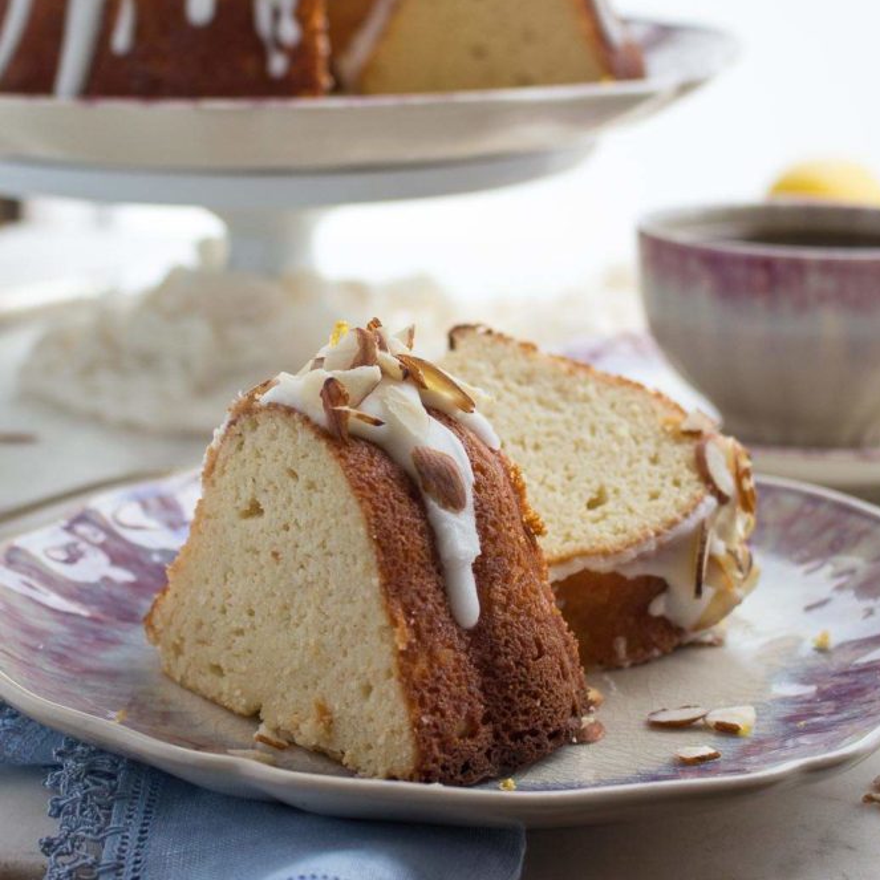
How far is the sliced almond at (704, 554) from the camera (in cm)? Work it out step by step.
Edge pixels: (707, 520), (697, 598)
Real span ≈ 2.1 cm
Span in the image = √((707 − 697)² + (598 − 520)²) = 79 px
Focal length ≈ 3780 px
Depth = focal length × real span / span in the image = 3780 × 2.1 / 79 = 100.5 cm
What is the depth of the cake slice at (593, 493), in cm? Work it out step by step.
Edge pixels: (469, 323), (630, 667)
Real span ≈ 9.9 cm
Span in the image = √((630 − 469)² + (667 − 323)²) = 380 px
Depth = focal length × real span / span in the image = 3780 × 9.9 / 380 = 98.5 cm
